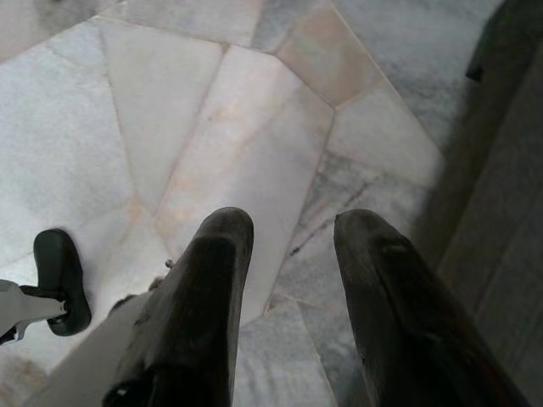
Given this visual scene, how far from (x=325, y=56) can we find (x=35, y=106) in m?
0.545

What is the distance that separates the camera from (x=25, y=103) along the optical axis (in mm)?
618

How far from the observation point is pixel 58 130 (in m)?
0.624

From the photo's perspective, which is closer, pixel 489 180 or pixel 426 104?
pixel 489 180

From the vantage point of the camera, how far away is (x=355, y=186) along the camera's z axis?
2.209 feet

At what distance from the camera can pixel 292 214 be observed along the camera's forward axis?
664mm

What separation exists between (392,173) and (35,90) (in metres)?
0.687

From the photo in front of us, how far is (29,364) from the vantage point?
0.646 metres

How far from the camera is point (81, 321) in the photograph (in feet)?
2.056

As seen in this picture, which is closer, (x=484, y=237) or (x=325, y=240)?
(x=484, y=237)

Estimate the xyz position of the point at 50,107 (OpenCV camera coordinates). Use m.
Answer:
(-0.401, -0.168, 0.621)

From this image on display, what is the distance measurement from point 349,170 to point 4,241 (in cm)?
66.1

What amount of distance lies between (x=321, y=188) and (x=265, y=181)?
0.112m

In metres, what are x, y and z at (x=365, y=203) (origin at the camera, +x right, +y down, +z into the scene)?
(0.187, 0.009, 0.675)

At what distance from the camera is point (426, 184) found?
683mm

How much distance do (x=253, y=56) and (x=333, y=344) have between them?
1.911 feet

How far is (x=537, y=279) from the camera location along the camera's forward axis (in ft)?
1.036

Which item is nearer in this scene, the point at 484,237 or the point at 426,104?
the point at 484,237

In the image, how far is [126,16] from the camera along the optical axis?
2.052 ft

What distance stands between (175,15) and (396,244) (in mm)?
691

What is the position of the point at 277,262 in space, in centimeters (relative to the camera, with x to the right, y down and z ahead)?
(1.4, 12.3, 66.4)
